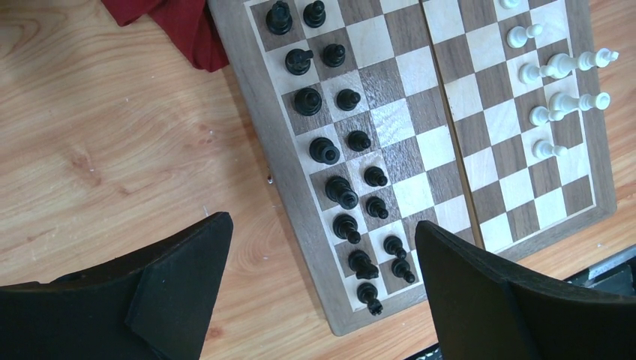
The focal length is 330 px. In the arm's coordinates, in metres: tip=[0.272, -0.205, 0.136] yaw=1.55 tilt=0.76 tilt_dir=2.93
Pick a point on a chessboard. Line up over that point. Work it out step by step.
Chessboard: at (416, 157)
Going straight down, the gripper lands at: (300, 190)
Gap right in the picture ≈ 0.092 m
Gap up in the picture ≈ 0.026 m
Picture right, in the arm's axes = (cos(yaw), sin(yaw)) = (cos(1.55), sin(1.55)) = (0.021, 1.000)
Picture up, in the arm's axes = (-sin(yaw), cos(yaw)) = (-1.000, 0.021)
Move = gap right · picture right + gap up · picture up = 0.092 · (0.021, 1.000) + 0.026 · (-1.000, 0.021) = (-0.024, 0.093) m
New position = tip + move = (0.272, -0.205) + (-0.024, 0.093) = (0.248, -0.112) m
Distance to move = √((-0.024)² + 0.093²) = 0.096 m
Lined up already (within 0.02 m)? 0.096 ≥ 0.02, so no
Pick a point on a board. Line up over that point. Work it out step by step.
Board: at (396, 65)
Going straight down, the gripper lands at: (300, 190)
Gap right in the picture ≈ 0.071 m
Gap up in the picture ≈ 0.094 m
Picture right, in the arm's axes = (cos(yaw), sin(yaw)) = (cos(1.55), sin(1.55)) = (0.021, 1.000)
Picture up, in the arm's axes = (-sin(yaw), cos(yaw)) = (-1.000, 0.021)
Move = gap right · picture right + gap up · picture up = 0.071 · (0.021, 1.000) + 0.094 · (-1.000, 0.021) = (-0.093, 0.073) m
New position = tip + move = (0.272, -0.205) + (-0.093, 0.073) = (0.179, -0.132) m
Distance to move = √((-0.093)² + 0.073²) = 0.118 m
Lined up already (within 0.02 m)? 0.118 ≥ 0.02, so no
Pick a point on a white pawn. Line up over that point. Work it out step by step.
White pawn: at (520, 34)
Going straight down, the gripper lands at: (300, 190)
Gap right in the picture ≈ 0.168 m
Gap up in the picture ≈ 0.123 m
Picture right, in the arm's axes = (cos(yaw), sin(yaw)) = (cos(1.55), sin(1.55)) = (0.021, 1.000)
Picture up, in the arm's axes = (-sin(yaw), cos(yaw)) = (-1.000, 0.021)
Move = gap right · picture right + gap up · picture up = 0.168 · (0.021, 1.000) + 0.123 · (-1.000, 0.021) = (-0.119, 0.171) m
New position = tip + move = (0.272, -0.205) + (-0.119, 0.171) = (0.153, -0.034) m
Distance to move = √((-0.119)² + 0.171²) = 0.208 m
Lined up already (within 0.02 m)? 0.208 ≥ 0.02, so no
